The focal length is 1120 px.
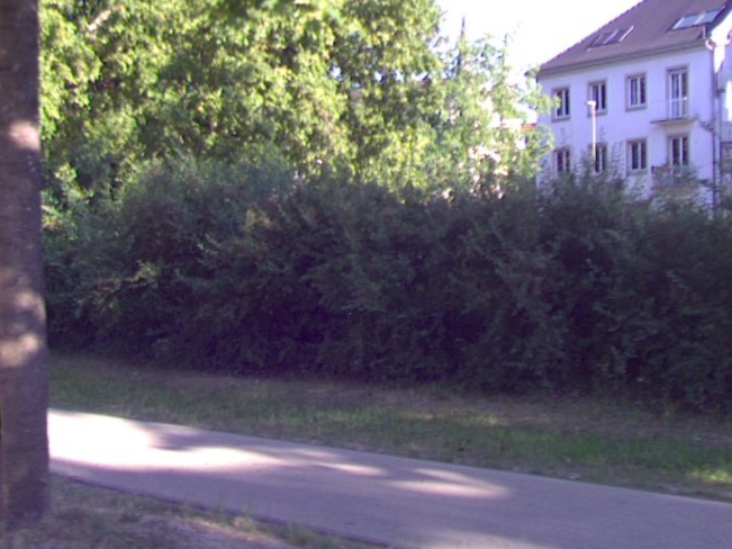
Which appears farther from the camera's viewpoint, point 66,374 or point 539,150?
point 539,150

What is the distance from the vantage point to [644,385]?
8.94 metres

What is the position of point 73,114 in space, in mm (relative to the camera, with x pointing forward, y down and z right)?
(16938, -2382, -4450)

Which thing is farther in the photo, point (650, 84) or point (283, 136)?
point (650, 84)

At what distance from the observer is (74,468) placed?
35.9ft

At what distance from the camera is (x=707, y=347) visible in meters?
8.61

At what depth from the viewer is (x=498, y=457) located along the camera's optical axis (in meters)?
9.59

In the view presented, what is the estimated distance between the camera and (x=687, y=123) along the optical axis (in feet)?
185

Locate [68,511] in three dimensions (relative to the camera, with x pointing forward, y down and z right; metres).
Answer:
(8.84, 1.82, -2.36)

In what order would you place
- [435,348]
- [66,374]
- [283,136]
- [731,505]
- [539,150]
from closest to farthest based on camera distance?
1. [731,505]
2. [435,348]
3. [66,374]
4. [283,136]
5. [539,150]

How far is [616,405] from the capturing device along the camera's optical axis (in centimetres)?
936

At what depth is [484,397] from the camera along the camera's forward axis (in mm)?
11641

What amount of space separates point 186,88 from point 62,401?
7461mm

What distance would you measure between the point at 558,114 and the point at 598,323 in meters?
55.0

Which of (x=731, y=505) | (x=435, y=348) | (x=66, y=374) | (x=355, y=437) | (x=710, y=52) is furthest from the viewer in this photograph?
(x=710, y=52)

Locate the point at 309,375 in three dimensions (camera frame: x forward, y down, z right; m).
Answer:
(11.00, 0.95, -0.55)

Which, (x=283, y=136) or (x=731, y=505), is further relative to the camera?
(x=283, y=136)

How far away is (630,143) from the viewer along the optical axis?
195 ft

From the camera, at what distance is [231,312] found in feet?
38.3

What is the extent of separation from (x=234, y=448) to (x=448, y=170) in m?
6.22

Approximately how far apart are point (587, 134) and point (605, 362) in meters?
53.6

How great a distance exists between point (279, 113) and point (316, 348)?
609cm

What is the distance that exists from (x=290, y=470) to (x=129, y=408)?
420cm
